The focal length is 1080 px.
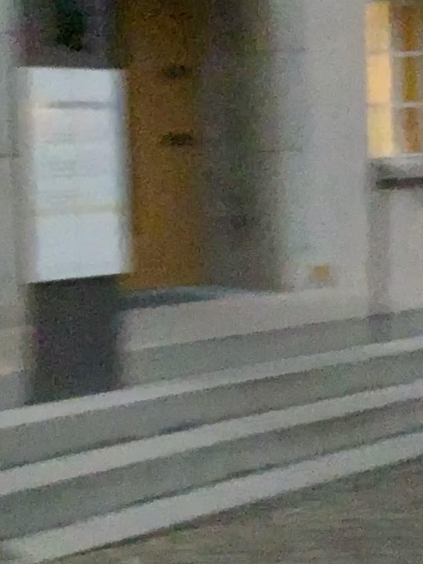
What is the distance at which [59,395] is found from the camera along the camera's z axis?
493 centimetres

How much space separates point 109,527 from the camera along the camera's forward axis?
165 inches

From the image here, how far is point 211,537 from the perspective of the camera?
419 centimetres

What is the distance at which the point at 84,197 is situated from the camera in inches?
195

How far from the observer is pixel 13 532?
13.2ft

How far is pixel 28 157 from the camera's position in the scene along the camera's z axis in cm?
473

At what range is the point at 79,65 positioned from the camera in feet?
16.0
